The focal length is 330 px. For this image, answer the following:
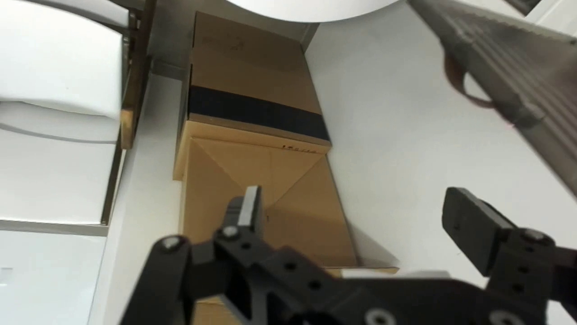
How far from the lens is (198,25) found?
1.439 meters

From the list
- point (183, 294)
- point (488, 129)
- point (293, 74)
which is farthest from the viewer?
point (293, 74)

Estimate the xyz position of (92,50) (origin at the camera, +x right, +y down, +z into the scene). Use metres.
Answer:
(-0.614, -0.351, 1.036)

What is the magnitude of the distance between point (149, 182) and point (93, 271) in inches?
14.11

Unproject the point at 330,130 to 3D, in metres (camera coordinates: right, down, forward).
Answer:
(0.165, -0.127, 1.300)

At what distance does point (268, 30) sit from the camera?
1626 millimetres

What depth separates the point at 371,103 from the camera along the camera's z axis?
1.078 metres

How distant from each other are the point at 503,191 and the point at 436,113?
25.8 cm

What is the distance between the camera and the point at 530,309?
0.075 m

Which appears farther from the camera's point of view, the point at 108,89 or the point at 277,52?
the point at 277,52

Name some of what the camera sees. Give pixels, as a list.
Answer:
- brown handle (466,88)

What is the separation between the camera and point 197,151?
3.586 ft

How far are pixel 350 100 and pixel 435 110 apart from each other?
40.4 centimetres

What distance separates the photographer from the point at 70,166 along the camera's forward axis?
1215mm

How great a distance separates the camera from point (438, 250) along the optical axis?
75.9 centimetres

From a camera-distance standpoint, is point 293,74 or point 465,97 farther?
point 293,74

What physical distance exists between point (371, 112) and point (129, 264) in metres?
0.947

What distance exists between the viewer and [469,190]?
0.706 meters
